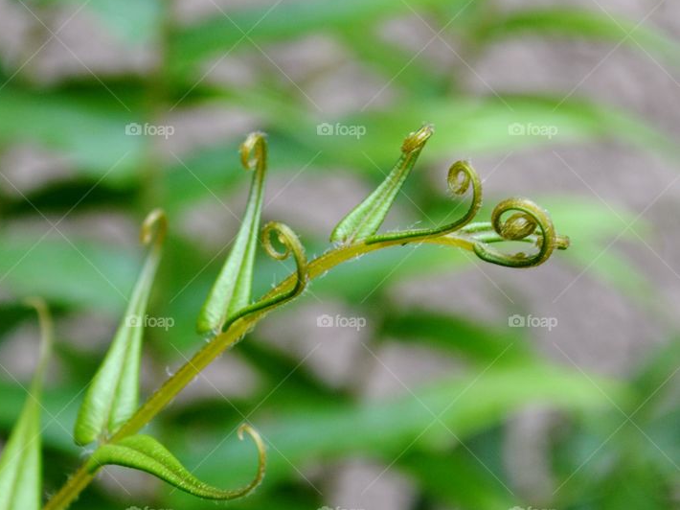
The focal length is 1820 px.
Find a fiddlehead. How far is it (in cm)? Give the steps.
Location: (456, 189)
Edge pixels: (368, 243), (480, 178)
Apparent size = sqrt((480 - 368)^2 + (243 - 178)^2) = 129 px
True size ≈ 1.6 cm
Depth = focal length * true size / apparent size = 1820 * 1.6 / 129 = 22.6 cm
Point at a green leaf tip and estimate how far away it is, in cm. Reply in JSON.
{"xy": [14, 467], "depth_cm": 23.7}
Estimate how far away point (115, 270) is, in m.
0.482
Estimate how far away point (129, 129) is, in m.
0.489
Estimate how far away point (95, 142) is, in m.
0.480
